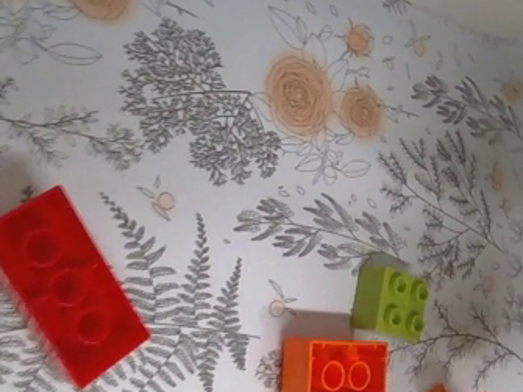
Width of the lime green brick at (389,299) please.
Maybe 0.036 meters.
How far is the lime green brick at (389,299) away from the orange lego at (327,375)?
About 0.052 meters.
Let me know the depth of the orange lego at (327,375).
I'd say 0.273 meters.
